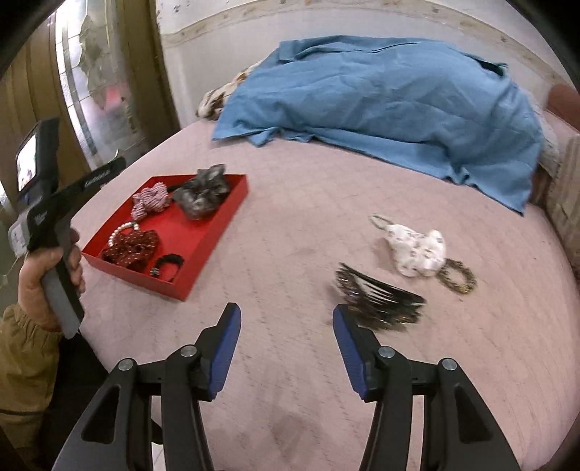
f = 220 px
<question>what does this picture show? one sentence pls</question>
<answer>A gripper's view of a bed with hair accessories on it, some in a red tray and some loose, plus a blue cloth.</answer>
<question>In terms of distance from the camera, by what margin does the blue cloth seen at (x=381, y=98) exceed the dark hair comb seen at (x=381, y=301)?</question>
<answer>The blue cloth seen at (x=381, y=98) sits 8.3 in further back.</answer>
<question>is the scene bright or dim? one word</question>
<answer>Bright</answer>
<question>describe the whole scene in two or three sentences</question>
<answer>A pale pinkish bed has a red tray of hair accessories on the left and a rumpled blue cloth at the back. A black hair accessory, a white scrunchie-like item and a small dark band lie loose on the sheet. A hand holds a black device at the left edge, and two black gripper fingers show at the bottom.</answer>
